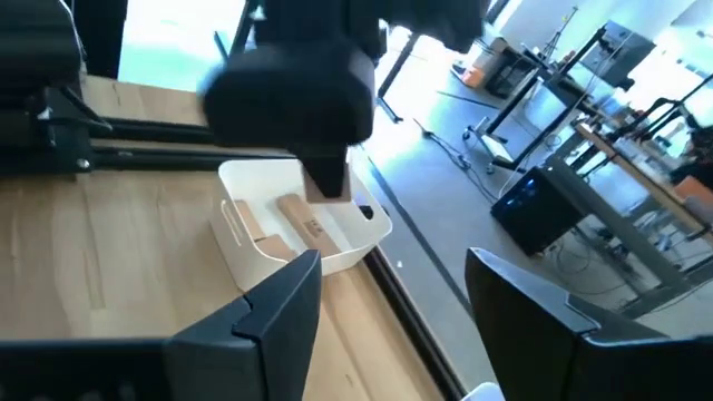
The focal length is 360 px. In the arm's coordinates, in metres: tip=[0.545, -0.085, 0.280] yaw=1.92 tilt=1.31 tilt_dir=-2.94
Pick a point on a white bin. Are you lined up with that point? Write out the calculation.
White bin: pixel (295, 227)
Spot straight below the gripper: below the picture
Error right in the picture ≈ 0.027 m
Error up in the picture ≈ 0.299 m
Picture right, in the arm's axes = (cos(yaw), sin(yaw)) = (cos(1.92), sin(1.92)) = (-0.342, 0.940)
Picture up, in the arm's axes = (-sin(yaw), cos(yaw)) = (-0.940, -0.342)
Move = error right · picture right + error up · picture up = 0.027 · (-0.342, 0.940) + 0.299 · (-0.940, -0.342) = (-0.290, -0.077) m
Target = tip + move = (0.545, -0.085) + (-0.290, -0.077) = (0.255, -0.162) m
Length of the move = √((-0.290)² + (-0.077)²) = 0.300 m
Lined up (within 0.02 m)? 0.300 ≥ 0.02, so no
